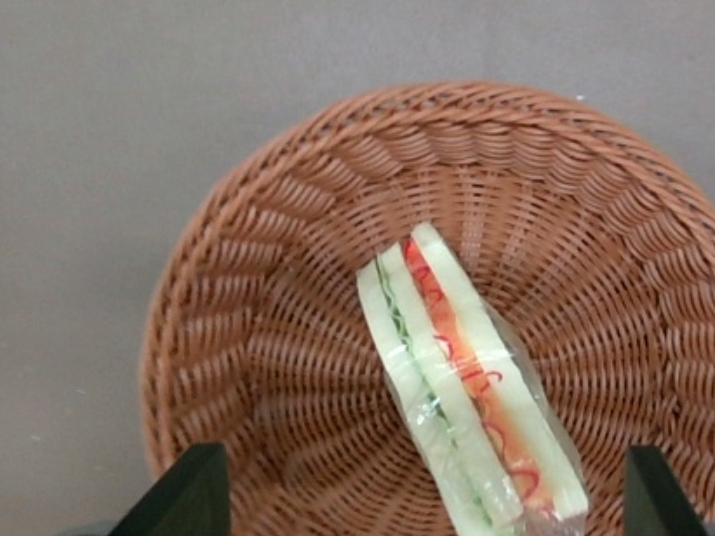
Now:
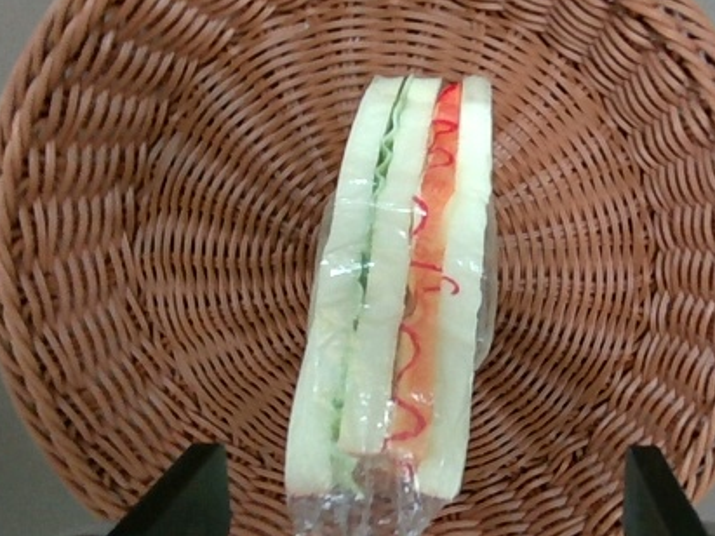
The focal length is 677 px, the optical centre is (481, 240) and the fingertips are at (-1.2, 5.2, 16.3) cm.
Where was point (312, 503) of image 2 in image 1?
out of view
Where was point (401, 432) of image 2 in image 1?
[526, 491]
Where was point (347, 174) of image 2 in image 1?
[384, 350]
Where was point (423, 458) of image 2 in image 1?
[551, 497]
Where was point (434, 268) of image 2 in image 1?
[477, 373]
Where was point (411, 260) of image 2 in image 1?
[460, 378]
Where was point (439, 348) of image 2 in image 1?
[514, 422]
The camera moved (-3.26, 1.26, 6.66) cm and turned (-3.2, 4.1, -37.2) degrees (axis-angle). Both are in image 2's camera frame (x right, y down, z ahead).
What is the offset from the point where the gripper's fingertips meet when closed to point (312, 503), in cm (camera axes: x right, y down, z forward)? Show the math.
Match in image 1: out of view, so can't triangulate
Depth by eye: about 17.5 cm
Right of the camera = (x - centre x) * depth / focal length = (312 - 481) * 17.5 / 677 = -4.4 cm
Down from the camera = (y - centre y) * depth / focal length = (503 - 240) * 17.5 / 677 = 6.8 cm
From the fingertips = (right, down, depth) - fingertips = (-4.4, 6.8, 17.5) - (-1.2, 5.2, 16.3) = (-3.2, 1.6, 1.2) cm
Between the fingers? maybe
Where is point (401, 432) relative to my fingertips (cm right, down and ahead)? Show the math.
Match in image 1: (526, 491)
Lens distortion: small
With the camera's turn undone = (526, 491) rotated by (3.2, -4.1, 37.2) degrees = (333, 414)
Disparity in x = 333 - 401 = -68 px
Pixels from centre = 333 - 481 = -148 px
Depth = (focal length * move right - pixels from centre * move ahead) / disparity = (677 * (-3.26) - (-148) * 6.66) / (-68) = (-2207.02 - (-985.68)) / (-68) = -1221.34 / (-68) = 18.0 cm
Right of the camera = (x - centre x) * depth / focal length = (401 - 481) * 18.0 / 677 = -2.1 cm
Down from the camera = (y - centre y) * depth / focal length = (432 - 240) * 18.0 / 677 = 5.1 cm
From the fingertips = (right, down, depth) - fingertips = (-2.1, 5.1, 18.0) - (-1.2, 5.2, 16.3) = (-0.9, -0.1, 1.7) cm
Between the fingers? no
